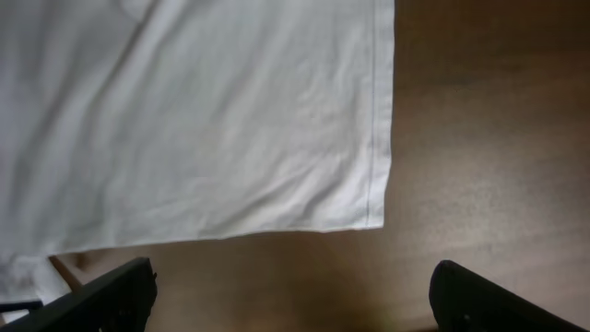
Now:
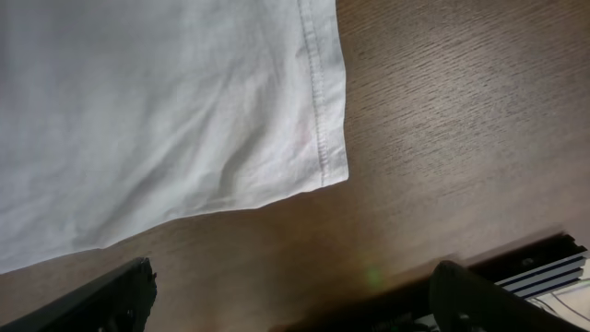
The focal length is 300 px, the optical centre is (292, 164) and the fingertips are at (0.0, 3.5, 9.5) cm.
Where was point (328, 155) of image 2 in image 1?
[373, 208]
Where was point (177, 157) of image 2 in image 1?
[284, 189]
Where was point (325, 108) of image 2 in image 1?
[376, 178]
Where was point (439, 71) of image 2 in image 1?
[447, 169]
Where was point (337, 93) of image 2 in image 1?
[384, 171]
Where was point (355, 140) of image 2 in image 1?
[391, 202]
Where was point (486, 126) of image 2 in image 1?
[476, 211]
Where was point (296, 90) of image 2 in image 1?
[362, 165]
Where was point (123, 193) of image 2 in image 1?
[243, 205]
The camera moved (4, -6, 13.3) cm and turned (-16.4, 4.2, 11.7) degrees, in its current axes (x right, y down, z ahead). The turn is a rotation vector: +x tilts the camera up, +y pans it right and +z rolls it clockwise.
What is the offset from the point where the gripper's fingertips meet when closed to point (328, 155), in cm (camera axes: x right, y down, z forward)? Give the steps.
Same point in image 1: (373, 208)
Lens distortion: small
Corrected for the turn = (373, 208) rotated by (16.4, -4.2, -11.7) degrees = (349, 107)
Parallax in y = 107 - 155 = -48 px
Pixels from centre = 107 - 164 = -57 px
Depth = (focal length × move down - pixels from centre × move ahead) / parallax = (300 × (-6) - (-57) × 13.3) / (-48) = (-1800 - (-758.1)) / (-48) = -1041.9 / (-48) = 21.7 cm
Right of the camera = (x - centre x) × depth / focal length = (328 - 292) × 21.7 / 300 = 2.6 cm
Down from the camera = (y - centre y) × depth / focal length = (155 - 164) × 21.7 / 300 = -0.7 cm
From the fingertips = (right, down, depth) - fingertips = (2.6, -0.7, 21.7) - (0.0, 3.5, 9.5) = (2.6, -4.2, 12.2) cm
Between the fingers? no
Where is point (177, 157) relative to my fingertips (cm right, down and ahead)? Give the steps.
Same point in image 1: (284, 189)
Lens distortion: small
Corrected for the turn = (284, 189) rotated by (16.4, -4.2, -11.7) degrees = (258, 106)
Parallax in x = 258 - 177 = 81 px
Pixels from centre = 258 - 292 = -34 px
Depth = (focal length × move right - pixels from centre × move ahead) / parallax = (300 × 4 - (-34) × 13.3) / 81 = (1200 - (-452.2)) / 81 = 1652.2 / 81 = 20.4 cm
Right of the camera = (x - centre x) × depth / focal length = (177 - 292) × 20.4 / 300 = -7.8 cm
Down from the camera = (y - centre y) × depth / focal length = (157 - 164) × 20.4 / 300 = -0.5 cm
From the fingertips = (right, down, depth) - fingertips = (-7.8, -0.5, 20.4) - (0.0, 3.5, 9.5) = (-7.8, -4.0, 10.9) cm
Between the fingers? no
